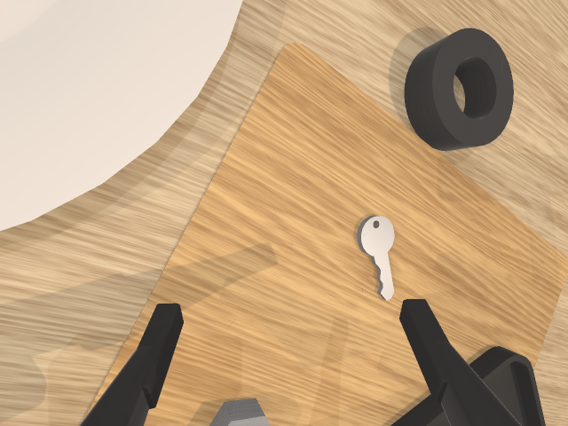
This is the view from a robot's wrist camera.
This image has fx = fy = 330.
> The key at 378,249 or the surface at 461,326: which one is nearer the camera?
The key at 378,249
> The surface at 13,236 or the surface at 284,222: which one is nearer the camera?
The surface at 13,236
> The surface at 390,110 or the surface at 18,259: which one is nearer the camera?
The surface at 18,259
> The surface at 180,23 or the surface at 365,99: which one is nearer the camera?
The surface at 180,23
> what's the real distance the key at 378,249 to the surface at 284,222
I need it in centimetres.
About 5.3 cm
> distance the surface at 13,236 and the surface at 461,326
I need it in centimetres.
About 22.9 cm
